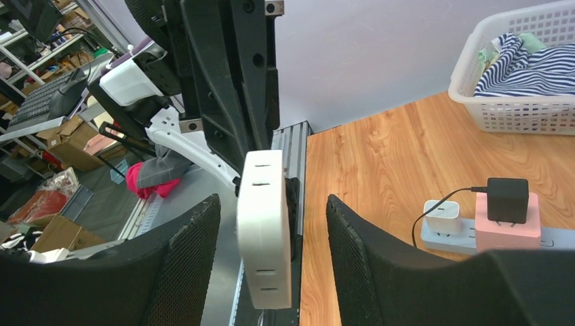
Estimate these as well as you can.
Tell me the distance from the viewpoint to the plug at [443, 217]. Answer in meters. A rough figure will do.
0.38 meters
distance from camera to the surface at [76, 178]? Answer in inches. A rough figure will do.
150 inches
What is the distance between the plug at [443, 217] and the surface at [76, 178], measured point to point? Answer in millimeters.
4518 millimeters
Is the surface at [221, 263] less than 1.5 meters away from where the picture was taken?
yes
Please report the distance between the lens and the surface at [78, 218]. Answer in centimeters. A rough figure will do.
309 centimeters
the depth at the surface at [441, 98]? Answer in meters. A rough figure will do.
0.63 meters
